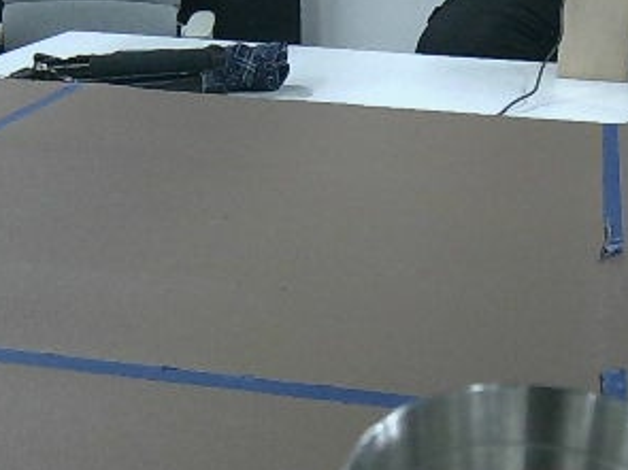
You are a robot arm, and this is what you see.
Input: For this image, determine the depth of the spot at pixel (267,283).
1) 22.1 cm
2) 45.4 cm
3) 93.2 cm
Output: 2
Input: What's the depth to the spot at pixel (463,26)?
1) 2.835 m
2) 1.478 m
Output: 2
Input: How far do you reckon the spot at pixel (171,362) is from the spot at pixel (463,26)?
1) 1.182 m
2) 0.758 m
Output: 1
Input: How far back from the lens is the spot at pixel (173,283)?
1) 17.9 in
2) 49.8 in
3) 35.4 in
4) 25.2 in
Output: 1
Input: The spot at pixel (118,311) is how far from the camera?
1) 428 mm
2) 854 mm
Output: 1
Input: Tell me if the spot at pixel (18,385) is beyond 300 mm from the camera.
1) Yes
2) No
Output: 1
